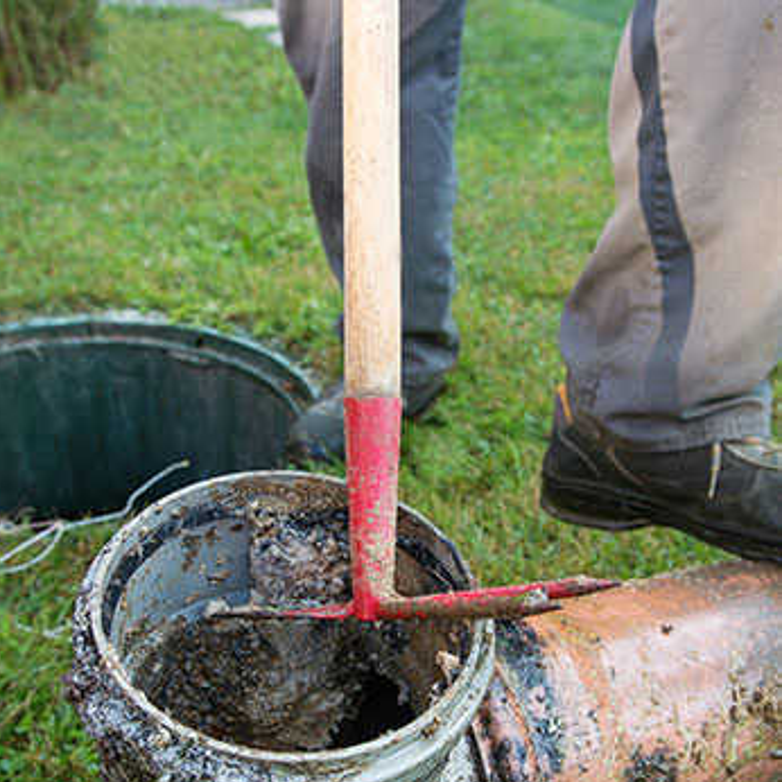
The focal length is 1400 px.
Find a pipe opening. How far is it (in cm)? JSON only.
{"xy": [281, 654], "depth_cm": 71.0}
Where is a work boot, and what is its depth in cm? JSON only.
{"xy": [331, 419], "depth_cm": 101.5}
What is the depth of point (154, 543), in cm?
63.4
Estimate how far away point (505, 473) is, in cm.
98.8
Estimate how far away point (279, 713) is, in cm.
72.1
